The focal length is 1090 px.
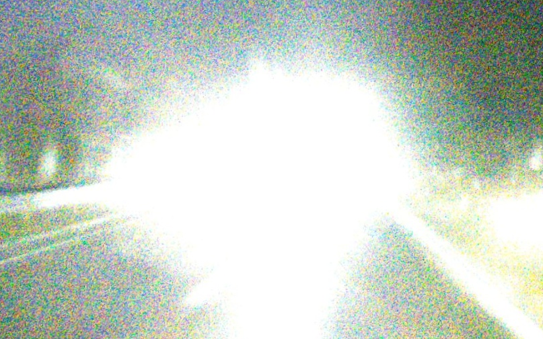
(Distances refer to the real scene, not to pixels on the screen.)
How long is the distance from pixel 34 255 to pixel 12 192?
683cm

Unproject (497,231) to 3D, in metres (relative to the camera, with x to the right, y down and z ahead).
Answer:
(4.16, 1.09, 19.72)

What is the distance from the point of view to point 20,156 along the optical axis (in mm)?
24897

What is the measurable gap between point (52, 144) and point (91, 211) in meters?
1.86

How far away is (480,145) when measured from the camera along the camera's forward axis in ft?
84.0

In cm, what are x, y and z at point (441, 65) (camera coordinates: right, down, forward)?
(1019, -597, 6456)

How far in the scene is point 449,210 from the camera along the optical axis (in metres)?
28.2

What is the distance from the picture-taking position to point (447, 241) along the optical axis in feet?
64.2

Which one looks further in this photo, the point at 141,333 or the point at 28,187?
the point at 28,187

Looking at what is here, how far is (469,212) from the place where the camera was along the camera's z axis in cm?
2484

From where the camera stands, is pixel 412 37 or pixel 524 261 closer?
pixel 524 261

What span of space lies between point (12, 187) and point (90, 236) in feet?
11.4

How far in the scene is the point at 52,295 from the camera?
12696 mm

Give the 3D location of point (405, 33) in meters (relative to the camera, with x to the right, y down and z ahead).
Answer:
(8.33, -8.07, 67.05)

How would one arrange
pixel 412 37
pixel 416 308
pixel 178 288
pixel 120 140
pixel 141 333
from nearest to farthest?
pixel 141 333 → pixel 416 308 → pixel 178 288 → pixel 120 140 → pixel 412 37

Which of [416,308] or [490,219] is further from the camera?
[490,219]

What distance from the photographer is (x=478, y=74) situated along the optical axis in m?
52.4

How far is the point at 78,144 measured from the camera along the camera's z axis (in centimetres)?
3032

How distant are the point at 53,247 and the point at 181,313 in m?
8.69

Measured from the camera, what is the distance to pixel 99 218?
27355mm

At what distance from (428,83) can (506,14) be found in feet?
86.0

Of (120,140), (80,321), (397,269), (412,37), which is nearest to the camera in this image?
(80,321)

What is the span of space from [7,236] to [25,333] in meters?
10.8
